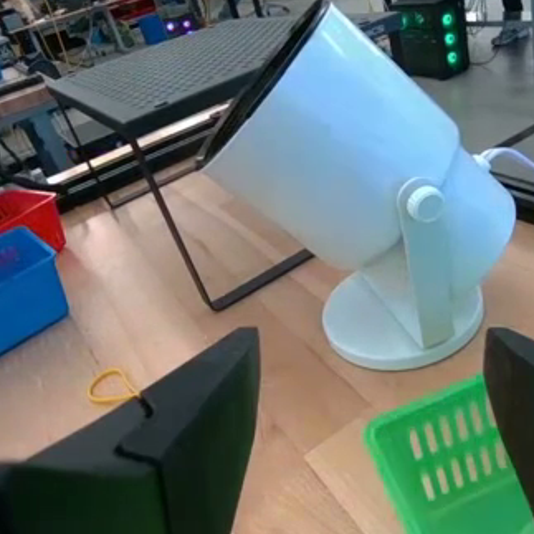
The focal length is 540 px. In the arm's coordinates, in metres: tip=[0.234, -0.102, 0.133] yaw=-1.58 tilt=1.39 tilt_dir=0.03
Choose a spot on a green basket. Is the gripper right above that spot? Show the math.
Green basket: at (470, 476)
Spot straight below the gripper: below the picture
Gap right in the picture ≈ 0.017 m
Gap up in the picture ≈ 0.067 m
Picture right, in the arm's axes = (cos(yaw), sin(yaw)) = (cos(-1.58), sin(-1.58)) = (-0.009, -1.000)
Picture up, in the arm's axes = (-sin(yaw), cos(yaw)) = (1.000, -0.009)
Move = gap right * picture right + gap up * picture up = 0.017 * (-0.009, -1.000) + 0.067 * (1.000, -0.009) = (0.067, -0.018) m
Goal = tip + move = (0.234, -0.102) + (0.067, -0.018) = (0.301, -0.120) m
Distance to move = sqrt(0.067^2 + (-0.018)^2) = 0.069 m
Lined up (within 0.02 m)? 0.069 >= 0.02, so no
